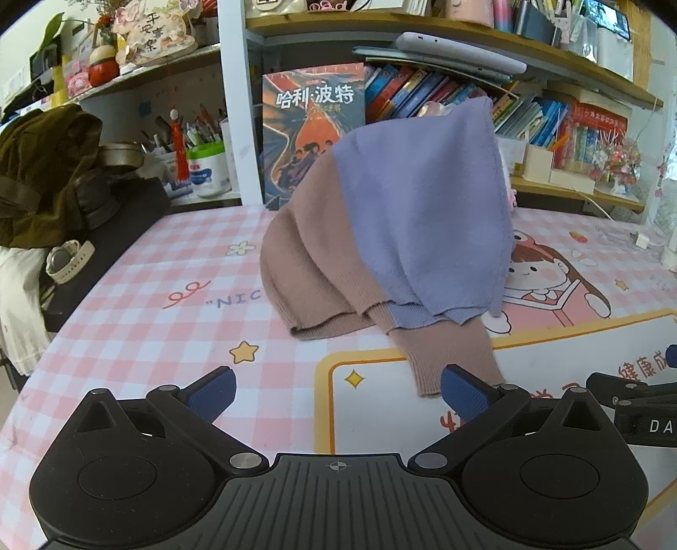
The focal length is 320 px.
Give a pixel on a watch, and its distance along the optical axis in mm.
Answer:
[70, 260], 315 mm

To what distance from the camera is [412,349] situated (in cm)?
24.4

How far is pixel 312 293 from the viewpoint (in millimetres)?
290

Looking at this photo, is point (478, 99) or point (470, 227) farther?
point (470, 227)

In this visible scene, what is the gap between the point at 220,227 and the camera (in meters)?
0.456

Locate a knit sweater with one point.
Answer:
[415,203]

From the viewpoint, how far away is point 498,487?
0.045m

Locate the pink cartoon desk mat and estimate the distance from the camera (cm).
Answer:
(140, 313), 30.0 cm

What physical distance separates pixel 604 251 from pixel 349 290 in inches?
17.67

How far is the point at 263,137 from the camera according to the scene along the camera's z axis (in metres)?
0.449

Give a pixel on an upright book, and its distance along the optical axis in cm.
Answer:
[313,126], 42.7 cm

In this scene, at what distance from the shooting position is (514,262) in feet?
1.169

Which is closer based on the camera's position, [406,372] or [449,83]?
[406,372]

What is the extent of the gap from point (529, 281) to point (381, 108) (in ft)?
1.263

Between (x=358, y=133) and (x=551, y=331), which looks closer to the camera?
(x=551, y=331)

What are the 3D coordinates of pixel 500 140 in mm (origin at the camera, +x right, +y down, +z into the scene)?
(305, -287, 495)

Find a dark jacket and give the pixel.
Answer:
(46, 169)

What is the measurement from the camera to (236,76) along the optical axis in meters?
0.387

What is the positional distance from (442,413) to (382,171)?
8.78 inches

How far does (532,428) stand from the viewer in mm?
77

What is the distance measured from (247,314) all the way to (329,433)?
0.483 feet

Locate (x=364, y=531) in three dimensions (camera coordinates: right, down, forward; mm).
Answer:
(4, 38, 40)
